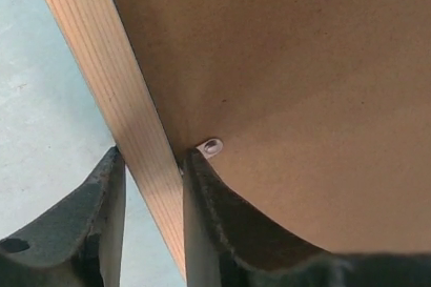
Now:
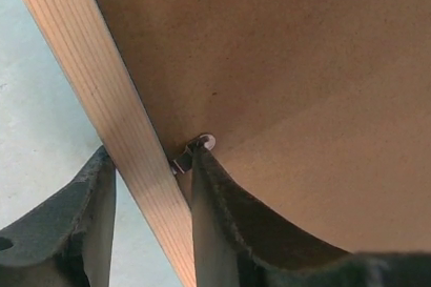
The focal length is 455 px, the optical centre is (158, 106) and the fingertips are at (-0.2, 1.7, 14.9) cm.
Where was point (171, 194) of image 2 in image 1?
[178, 194]
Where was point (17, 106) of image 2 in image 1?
[35, 105]
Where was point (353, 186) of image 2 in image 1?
[351, 194]
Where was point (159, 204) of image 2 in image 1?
[166, 203]
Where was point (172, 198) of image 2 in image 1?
[179, 197]
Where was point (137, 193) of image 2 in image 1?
[145, 192]
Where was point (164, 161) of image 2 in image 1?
[173, 162]
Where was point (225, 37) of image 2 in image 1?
[238, 48]
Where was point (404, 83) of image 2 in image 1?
[408, 101]
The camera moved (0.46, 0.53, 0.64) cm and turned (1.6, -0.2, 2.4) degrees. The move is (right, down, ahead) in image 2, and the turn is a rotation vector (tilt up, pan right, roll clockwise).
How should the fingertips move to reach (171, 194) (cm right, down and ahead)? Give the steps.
Same point in image 1: (178, 194)
Lens distortion: small
With the camera's turn undone = (178, 194) rotated by (-1.6, 0.2, -2.4) degrees = (184, 206)
Shift in x = 184 - 171 = 13 px
Pixels from centre = 184 - 158 = 26 px
Depth = (focal length * move right - pixels from centre * move ahead) / shift = (455 * 0.46 - 26 * 0.64) / 13 = (209.3 - 16.64) / 13 = 192.66 / 13 = 14.8 cm
Right of the camera = (x - centre x) * depth / focal length = (171 - 158) * 14.8 / 455 = 0.4 cm
Down from the camera = (y - centre y) * depth / focal length = (194 - 106) * 14.8 / 455 = 2.9 cm
From the fingertips = (right, down, depth) - fingertips = (0.4, 2.9, 14.8) - (-0.2, 1.7, 14.9) = (0.6, 1.2, -0.1) cm
Between the fingers? yes
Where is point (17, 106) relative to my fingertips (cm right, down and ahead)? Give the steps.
Same point in image 1: (35, 105)
Lens distortion: small
With the camera's turn undone = (35, 105) rotated by (-1.6, 0.2, -2.4) degrees = (37, 123)
Shift in x = 37 - 17 = 20 px
Pixels from centre = 37 - 158 = -121 px
Depth = (focal length * move right - pixels from centre * move ahead) / shift = (455 * 0.46 - (-121) * 0.64) / 20 = (209.3 - (-77.44)) / 20 = 286.74 / 20 = 14.3 cm
Right of the camera = (x - centre x) * depth / focal length = (17 - 158) * 14.3 / 455 = -4.4 cm
Down from the camera = (y - centre y) * depth / focal length = (106 - 106) * 14.3 / 455 = 0.0 cm
From the fingertips = (right, down, depth) - fingertips = (-4.4, 0.0, 14.3) - (-0.2, 1.7, 14.9) = (-4.2, -1.7, -0.6) cm
Between the fingers? maybe
